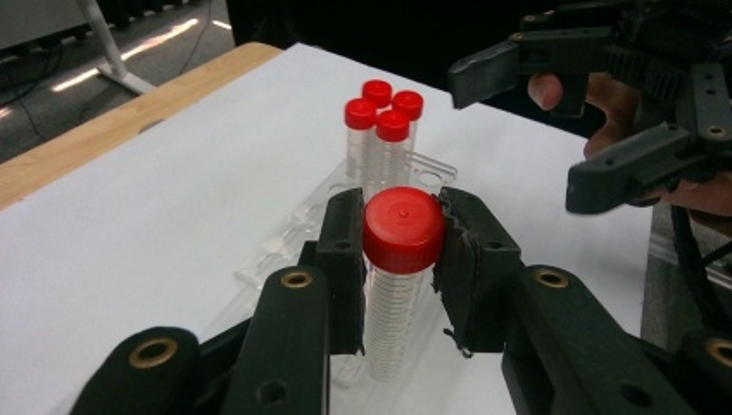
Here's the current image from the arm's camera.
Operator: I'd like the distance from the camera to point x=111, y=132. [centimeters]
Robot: Close to 43.7 centimeters.
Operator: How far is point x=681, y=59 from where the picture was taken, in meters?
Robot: Roughly 0.158 meters from the viewpoint.
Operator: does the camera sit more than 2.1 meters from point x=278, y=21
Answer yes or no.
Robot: No.
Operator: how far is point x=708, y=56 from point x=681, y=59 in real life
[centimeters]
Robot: It's about 1.0 centimeters.
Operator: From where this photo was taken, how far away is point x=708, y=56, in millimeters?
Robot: Maybe 149 millimeters.
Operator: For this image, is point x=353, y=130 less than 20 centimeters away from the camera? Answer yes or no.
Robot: No.
